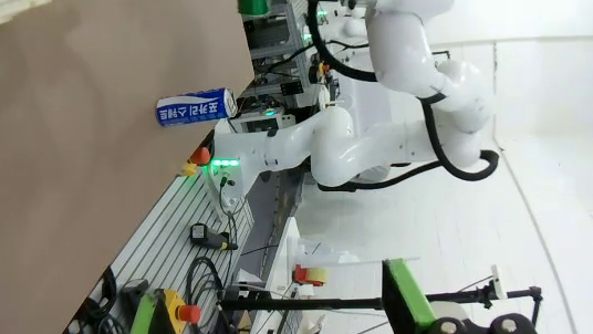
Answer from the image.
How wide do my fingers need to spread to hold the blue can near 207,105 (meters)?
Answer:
0.049 meters
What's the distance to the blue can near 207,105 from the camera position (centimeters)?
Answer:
65.8 centimeters
